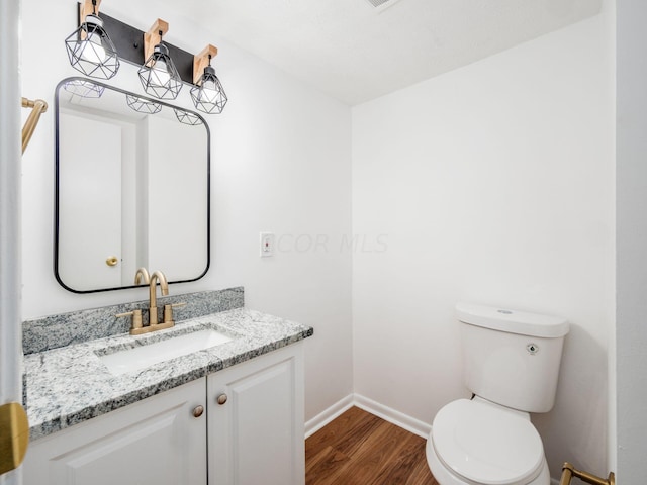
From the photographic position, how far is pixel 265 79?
5.66 feet

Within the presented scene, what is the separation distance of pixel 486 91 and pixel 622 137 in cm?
146

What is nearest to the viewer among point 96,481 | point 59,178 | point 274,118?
point 96,481

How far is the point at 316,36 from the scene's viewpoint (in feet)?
5.00

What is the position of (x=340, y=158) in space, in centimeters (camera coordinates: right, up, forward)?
(12, 61, 222)

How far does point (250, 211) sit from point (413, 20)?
1208 mm

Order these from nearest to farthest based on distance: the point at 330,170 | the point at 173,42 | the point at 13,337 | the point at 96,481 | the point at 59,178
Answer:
the point at 13,337, the point at 96,481, the point at 59,178, the point at 173,42, the point at 330,170

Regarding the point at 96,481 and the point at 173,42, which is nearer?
the point at 96,481

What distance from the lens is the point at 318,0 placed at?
129 centimetres

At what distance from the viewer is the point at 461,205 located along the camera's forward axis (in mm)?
1788

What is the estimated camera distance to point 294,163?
189cm

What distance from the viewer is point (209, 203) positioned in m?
1.46

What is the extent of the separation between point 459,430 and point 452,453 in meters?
0.15

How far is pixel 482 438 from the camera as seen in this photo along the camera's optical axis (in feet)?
3.98

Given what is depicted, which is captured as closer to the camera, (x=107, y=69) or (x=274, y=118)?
(x=107, y=69)

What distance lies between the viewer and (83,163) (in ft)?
3.66

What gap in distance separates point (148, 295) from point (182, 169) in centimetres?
57

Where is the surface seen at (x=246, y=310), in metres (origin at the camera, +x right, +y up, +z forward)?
(-0.39, -0.34, 1.54)

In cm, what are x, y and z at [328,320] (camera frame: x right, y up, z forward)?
(3, -54, 211)

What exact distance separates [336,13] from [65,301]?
160 centimetres

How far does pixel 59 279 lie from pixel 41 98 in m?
0.62

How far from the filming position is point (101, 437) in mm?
752

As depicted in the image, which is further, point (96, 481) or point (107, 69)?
point (107, 69)
